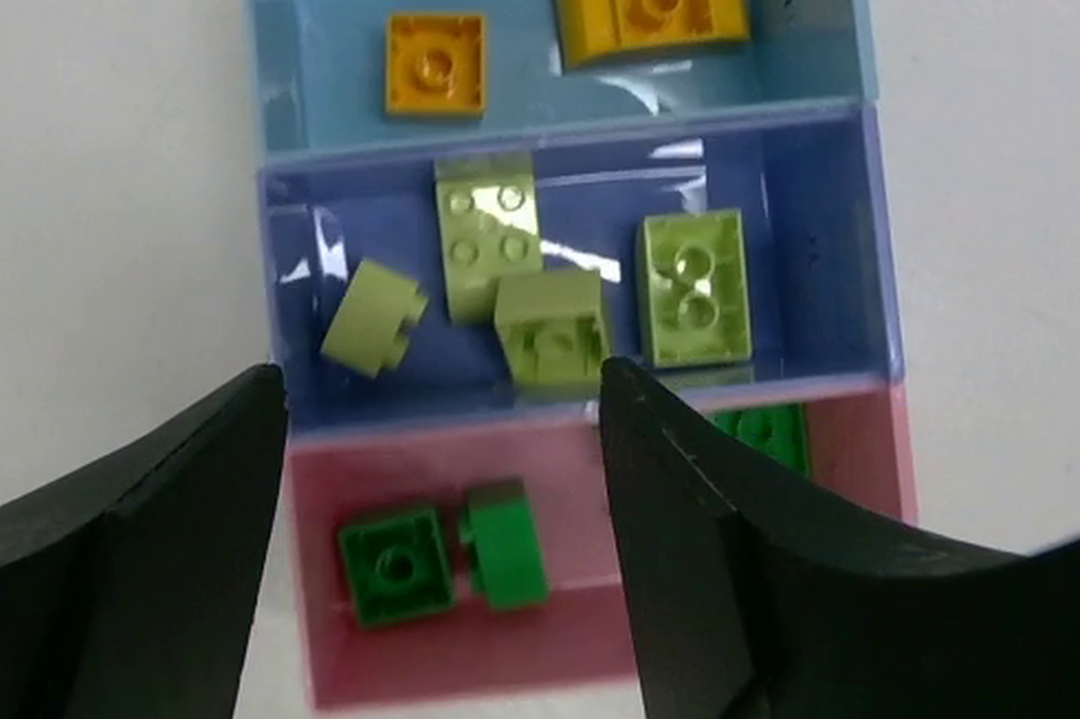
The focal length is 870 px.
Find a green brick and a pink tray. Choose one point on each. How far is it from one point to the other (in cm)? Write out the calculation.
Green brick: pixel (691, 256), depth ≈ 28.2 cm
Pink tray: pixel (572, 640), depth ≈ 25.5 cm
Gap in the image plane ≈ 12.1 cm
Depth gap = 28.2 − 25.5 = 2.7 cm
Straight-line distance = √(gap in the image plane² + depth gap²) = √(12.1² + 2.7²) = 12.4 cm
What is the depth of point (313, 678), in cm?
23.0
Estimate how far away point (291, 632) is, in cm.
30.2
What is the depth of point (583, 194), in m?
0.301
